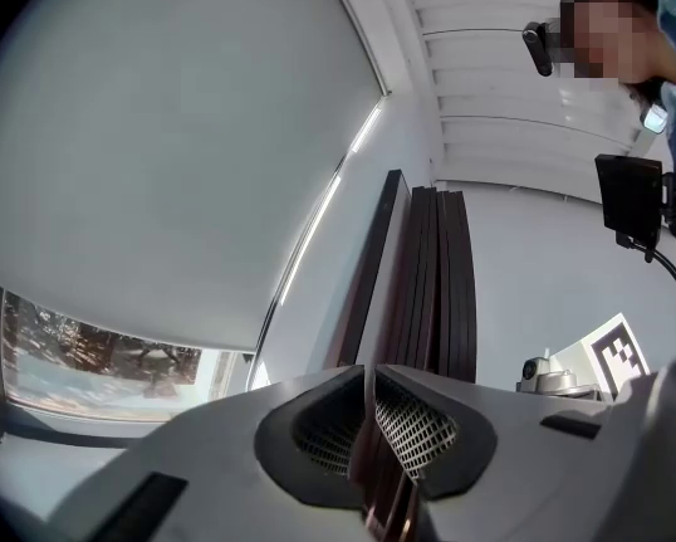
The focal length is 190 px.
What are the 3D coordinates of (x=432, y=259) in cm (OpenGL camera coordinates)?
(37.5, 4.6, -69.2)

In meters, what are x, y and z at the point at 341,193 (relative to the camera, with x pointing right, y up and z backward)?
(0.009, 0.364, -0.853)

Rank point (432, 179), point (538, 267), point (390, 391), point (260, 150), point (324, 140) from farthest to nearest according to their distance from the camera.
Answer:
1. point (432, 179)
2. point (538, 267)
3. point (324, 140)
4. point (260, 150)
5. point (390, 391)

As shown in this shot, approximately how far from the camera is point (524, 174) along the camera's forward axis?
123.0cm

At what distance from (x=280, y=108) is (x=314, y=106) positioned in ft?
0.685

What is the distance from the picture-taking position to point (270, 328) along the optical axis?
749mm

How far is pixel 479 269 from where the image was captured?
4.433ft

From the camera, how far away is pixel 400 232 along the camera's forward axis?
0.789 m

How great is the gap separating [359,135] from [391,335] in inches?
43.64

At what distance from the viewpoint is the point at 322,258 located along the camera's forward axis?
29.49 inches

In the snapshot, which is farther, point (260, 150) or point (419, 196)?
point (419, 196)

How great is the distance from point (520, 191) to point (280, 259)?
2.296 meters

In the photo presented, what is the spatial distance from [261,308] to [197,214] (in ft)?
1.352

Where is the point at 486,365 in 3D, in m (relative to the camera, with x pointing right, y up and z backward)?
(1.086, -0.714, -1.062)

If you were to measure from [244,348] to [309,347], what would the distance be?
0.282m

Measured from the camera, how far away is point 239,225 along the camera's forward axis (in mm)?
619

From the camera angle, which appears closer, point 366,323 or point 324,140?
point 366,323

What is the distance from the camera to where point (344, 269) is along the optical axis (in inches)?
27.00

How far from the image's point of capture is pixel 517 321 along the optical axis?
3.451 feet

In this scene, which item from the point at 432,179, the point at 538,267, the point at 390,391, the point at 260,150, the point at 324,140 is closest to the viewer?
the point at 390,391

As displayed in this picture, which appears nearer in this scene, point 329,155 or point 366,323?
point 366,323

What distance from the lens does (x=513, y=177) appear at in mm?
1345

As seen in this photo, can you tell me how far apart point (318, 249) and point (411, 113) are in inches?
44.61
